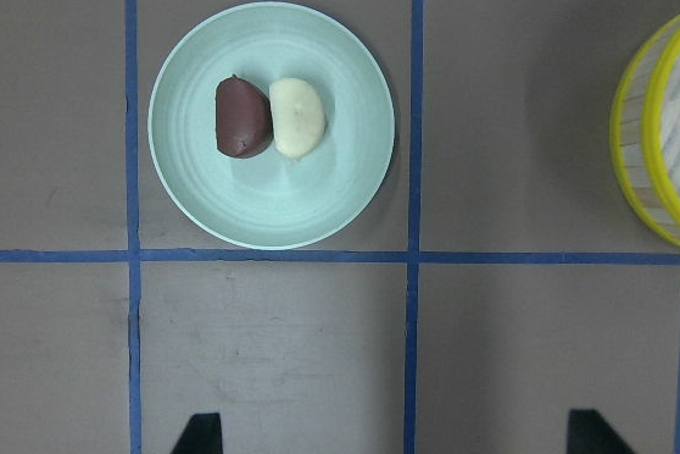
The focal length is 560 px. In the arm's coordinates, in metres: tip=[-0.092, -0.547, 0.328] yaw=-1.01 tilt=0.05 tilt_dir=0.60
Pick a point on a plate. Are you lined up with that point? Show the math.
Plate: at (268, 201)
Spot straight below the gripper: (362, 267)
Gap right in the image: about -0.080 m
Gap up in the image: about 0.057 m
Image right, in the arm's axes = (cos(yaw), sin(yaw)) = (cos(-1.01), sin(-1.01)) = (0.532, -0.847)
Image up, in the arm's axes = (-sin(yaw), cos(yaw)) = (0.847, 0.532)
Move = gap right * image right + gap up * image up = -0.080 * (0.532, -0.847) + 0.057 * (0.847, 0.532) = (0.006, 0.098) m
Goal = tip + move = (-0.092, -0.547) + (0.006, 0.098) = (-0.086, -0.449) m
Length of the move = sqrt(0.006^2 + 0.098^2) = 0.098 m
Lined up (within 0.02 m)? 0.098 >= 0.02, so no
